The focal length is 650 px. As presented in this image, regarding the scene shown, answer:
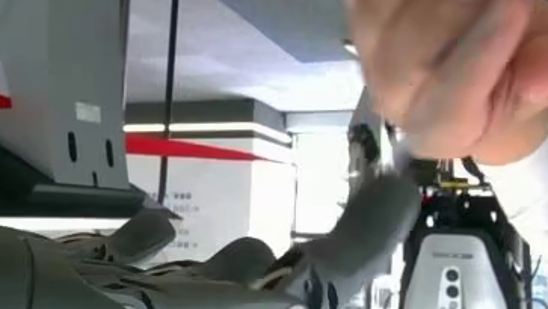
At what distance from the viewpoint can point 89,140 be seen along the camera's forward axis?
41.00 inches

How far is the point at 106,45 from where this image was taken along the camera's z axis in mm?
1107

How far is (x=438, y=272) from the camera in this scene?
170.8 centimetres

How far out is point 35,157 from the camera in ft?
3.201

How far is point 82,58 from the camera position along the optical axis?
1050 mm

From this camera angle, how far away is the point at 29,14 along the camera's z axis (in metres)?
1.007
